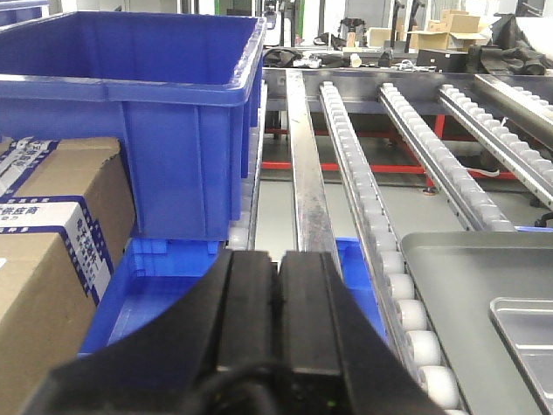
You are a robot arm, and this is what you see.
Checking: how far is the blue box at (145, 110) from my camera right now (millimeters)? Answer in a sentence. In camera coordinates, the blue box at (145, 110) has a depth of 369 millimeters.
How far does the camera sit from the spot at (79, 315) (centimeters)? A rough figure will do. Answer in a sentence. From where the picture was taken, the spot at (79, 315) is about 26 centimeters away.
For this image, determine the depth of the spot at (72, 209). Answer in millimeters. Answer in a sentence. The spot at (72, 209) sits 301 millimeters from the camera.
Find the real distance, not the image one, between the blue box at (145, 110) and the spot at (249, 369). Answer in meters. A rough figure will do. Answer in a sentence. The distance separating the blue box at (145, 110) and the spot at (249, 369) is roughly 0.33 meters.
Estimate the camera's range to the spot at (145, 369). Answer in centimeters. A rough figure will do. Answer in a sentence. From the lens, the spot at (145, 369) is about 7 centimeters away.
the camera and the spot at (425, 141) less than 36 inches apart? yes
